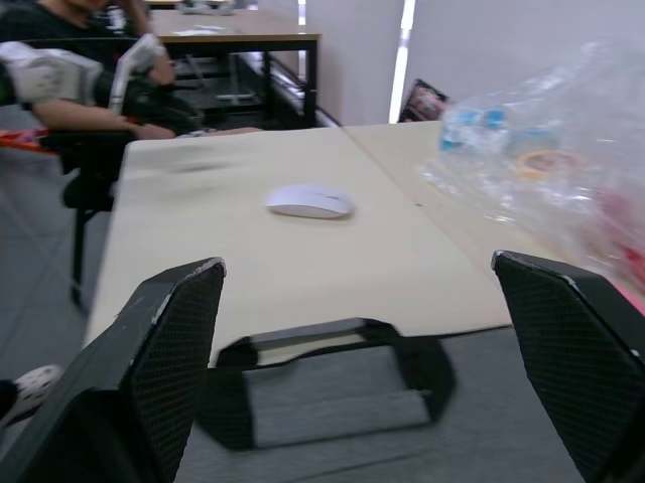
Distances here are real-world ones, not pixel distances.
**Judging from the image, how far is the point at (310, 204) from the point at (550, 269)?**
41 cm

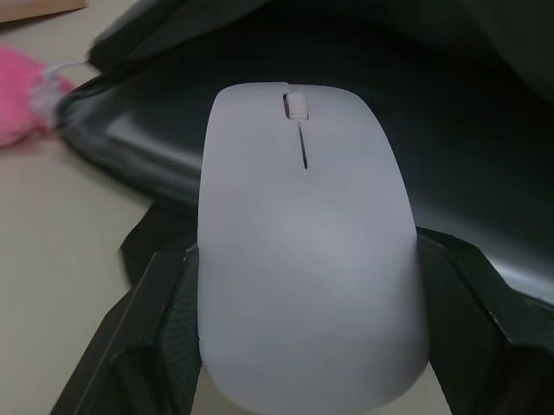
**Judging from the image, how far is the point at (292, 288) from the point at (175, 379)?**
3 cm

